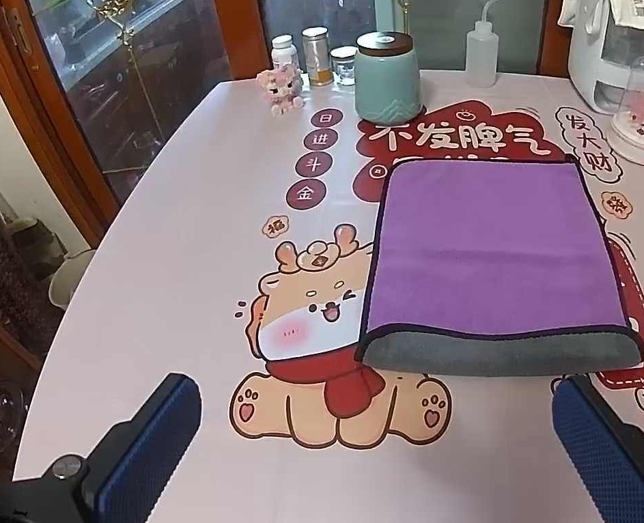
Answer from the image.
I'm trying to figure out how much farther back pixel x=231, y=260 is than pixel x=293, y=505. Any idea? Around 0.198 m deeper.
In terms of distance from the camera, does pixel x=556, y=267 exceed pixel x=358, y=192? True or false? false
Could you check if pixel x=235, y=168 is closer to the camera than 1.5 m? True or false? true
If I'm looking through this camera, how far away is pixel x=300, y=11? It's roughly 0.776 m from the lens.
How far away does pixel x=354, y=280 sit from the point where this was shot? It's about 0.469 m away.
